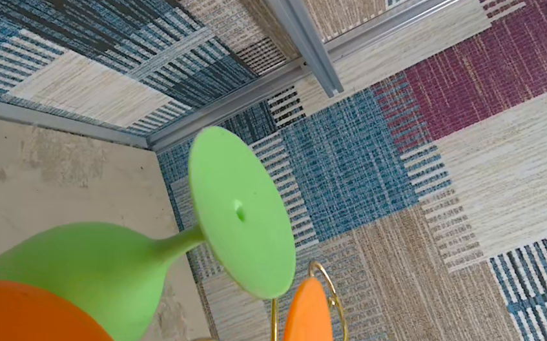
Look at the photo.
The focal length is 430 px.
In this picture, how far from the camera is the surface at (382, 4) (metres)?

The depth is 0.732 metres.

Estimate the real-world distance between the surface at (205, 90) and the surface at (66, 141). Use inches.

Around 10.2 inches, point to point.

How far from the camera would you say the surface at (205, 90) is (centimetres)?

Looks like 79.8 centimetres.

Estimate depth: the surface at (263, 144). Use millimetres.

About 853 millimetres from the camera.

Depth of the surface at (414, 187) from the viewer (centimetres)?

The surface at (414, 187) sits about 76.0 centimetres away.

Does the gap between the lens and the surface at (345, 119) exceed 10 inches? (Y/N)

Y

